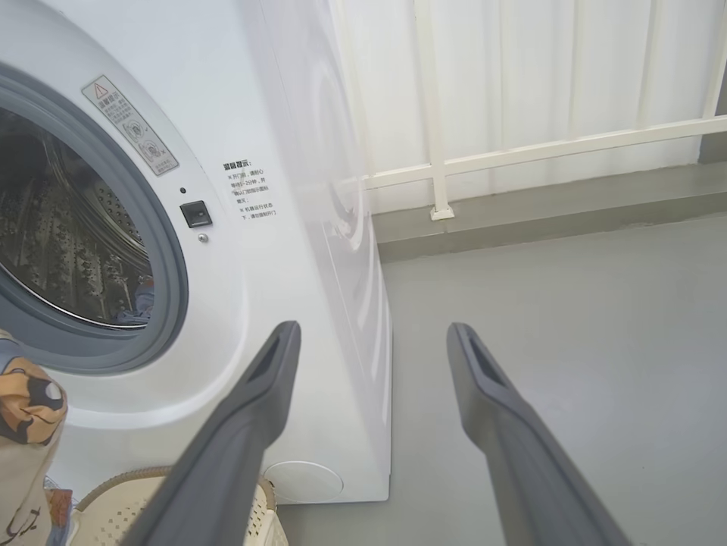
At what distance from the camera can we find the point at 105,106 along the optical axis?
26.9 centimetres

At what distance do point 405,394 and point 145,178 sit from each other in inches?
20.57

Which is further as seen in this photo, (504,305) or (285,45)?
(504,305)

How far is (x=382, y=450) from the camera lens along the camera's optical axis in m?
0.48

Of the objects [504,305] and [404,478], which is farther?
[504,305]

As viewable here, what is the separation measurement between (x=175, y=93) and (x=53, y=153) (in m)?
0.52

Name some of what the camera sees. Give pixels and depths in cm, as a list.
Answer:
- white railing (598, 139): 91.0 cm

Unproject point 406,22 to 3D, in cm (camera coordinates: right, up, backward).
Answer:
(9.6, 56.0, -81.2)

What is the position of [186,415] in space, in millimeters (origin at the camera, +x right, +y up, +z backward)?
(-199, -160, -414)

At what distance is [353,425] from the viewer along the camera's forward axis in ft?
1.30

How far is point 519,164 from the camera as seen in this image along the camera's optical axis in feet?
3.35

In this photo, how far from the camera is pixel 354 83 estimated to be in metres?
0.88

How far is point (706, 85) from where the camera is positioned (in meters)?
0.85

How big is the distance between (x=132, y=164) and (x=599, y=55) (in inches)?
39.38

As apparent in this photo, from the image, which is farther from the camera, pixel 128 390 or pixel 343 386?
pixel 128 390

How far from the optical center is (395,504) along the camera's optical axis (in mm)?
497

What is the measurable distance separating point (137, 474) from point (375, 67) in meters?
0.91

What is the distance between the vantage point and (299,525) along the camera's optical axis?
1.645ft
